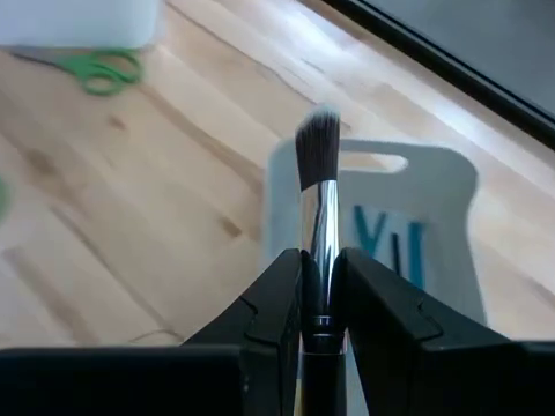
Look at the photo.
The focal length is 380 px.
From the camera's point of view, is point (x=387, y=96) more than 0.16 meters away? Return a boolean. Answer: true
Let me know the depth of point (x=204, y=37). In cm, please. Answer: about 39.4 centimeters
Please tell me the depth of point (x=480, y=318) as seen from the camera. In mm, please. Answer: about 219 millimeters
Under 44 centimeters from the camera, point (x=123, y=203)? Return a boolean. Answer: true
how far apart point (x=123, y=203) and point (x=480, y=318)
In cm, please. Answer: about 26.2 centimeters
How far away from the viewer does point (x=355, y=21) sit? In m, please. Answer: about 0.426 meters
